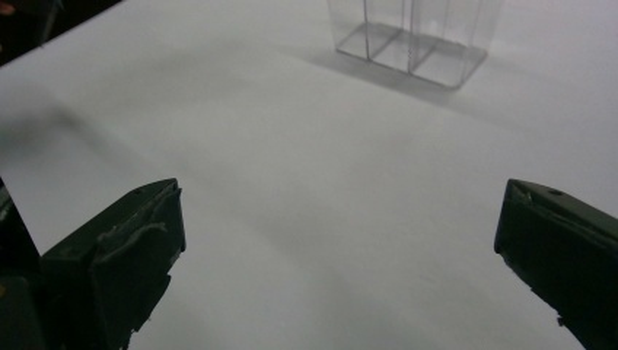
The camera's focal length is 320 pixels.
Need depth of the point at (123, 251) from the camera. (in cm)

Somewhere near 6.2 centimetres.

So is the point at (207, 40) further from the camera than 17 centimetres, would you say?

yes

Estimate the distance between the camera and the point at (222, 193). (in cm)

I'd say 23.7 centimetres.

Pick the nearer of the point at (558, 44) and the point at (302, 250).

The point at (302, 250) sits closer.

The point at (394, 117) vs the point at (283, 226): is the first one nearer the camera?

no

